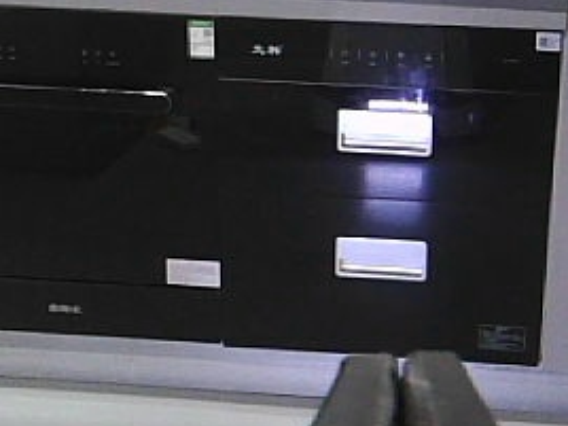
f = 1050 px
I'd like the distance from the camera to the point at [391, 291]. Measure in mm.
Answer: 1879 mm
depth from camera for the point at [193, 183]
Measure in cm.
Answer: 187.6 cm
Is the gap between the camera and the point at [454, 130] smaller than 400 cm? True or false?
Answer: True
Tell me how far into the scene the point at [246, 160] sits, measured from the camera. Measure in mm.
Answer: 1841 mm
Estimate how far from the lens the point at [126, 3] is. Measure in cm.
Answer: 178.5 cm
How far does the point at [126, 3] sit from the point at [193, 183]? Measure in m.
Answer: 0.329 m
